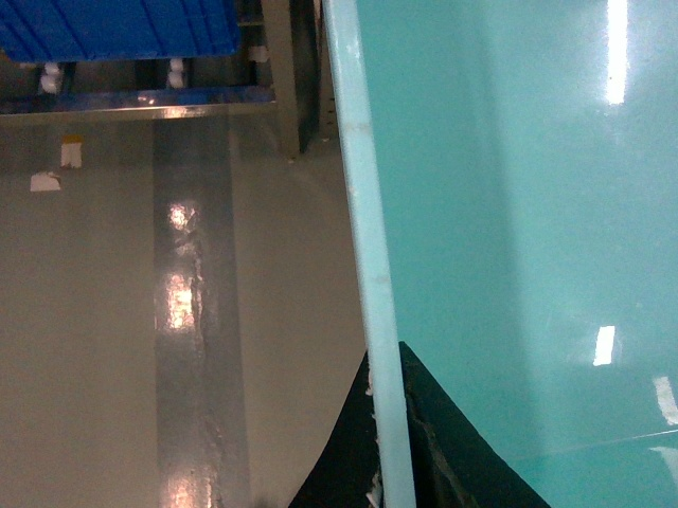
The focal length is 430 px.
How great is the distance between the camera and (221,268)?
0.961 m

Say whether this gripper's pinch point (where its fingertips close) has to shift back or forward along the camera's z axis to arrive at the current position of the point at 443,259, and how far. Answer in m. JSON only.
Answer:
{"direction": "forward", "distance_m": 0.055}

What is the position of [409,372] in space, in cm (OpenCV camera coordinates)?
(1.2, 2.1, 8.1)

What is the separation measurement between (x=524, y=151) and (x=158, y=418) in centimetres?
94.0

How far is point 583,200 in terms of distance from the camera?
16.0cm

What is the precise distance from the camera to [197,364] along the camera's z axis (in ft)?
3.008

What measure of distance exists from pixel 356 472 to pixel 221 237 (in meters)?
0.960

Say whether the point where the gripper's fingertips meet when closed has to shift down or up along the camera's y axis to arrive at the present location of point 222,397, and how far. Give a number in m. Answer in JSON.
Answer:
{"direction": "down", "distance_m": 0.266}

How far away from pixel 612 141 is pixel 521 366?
0.092 metres

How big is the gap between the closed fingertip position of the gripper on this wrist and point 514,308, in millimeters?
78

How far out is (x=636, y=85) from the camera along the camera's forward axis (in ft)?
0.531

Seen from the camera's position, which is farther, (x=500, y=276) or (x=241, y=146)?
(x=241, y=146)

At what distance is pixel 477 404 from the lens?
0.155 m

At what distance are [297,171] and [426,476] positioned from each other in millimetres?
988

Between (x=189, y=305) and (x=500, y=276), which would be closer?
(x=500, y=276)

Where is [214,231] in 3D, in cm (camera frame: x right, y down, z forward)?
(-30.4, -7.0, 97.7)

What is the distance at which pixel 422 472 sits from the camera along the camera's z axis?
0.245 feet

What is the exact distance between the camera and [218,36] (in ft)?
2.388

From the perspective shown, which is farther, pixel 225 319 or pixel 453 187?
pixel 225 319

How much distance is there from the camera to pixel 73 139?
99.9 centimetres

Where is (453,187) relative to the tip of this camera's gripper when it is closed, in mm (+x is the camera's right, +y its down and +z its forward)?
(30, -50, 56)

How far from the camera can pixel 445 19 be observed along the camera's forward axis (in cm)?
17.0

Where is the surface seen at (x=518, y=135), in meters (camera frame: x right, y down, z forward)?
(0.063, -0.047, 0.158)

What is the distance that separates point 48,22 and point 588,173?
846 millimetres

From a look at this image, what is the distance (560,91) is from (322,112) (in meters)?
0.794
